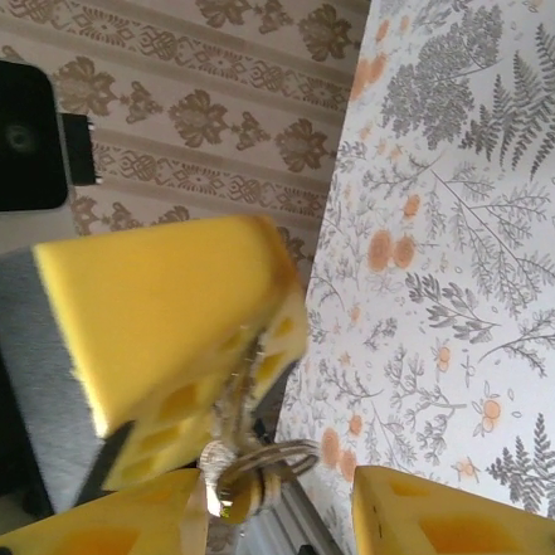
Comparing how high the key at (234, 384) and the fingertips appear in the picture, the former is higher.
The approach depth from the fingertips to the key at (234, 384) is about 0.9 cm.
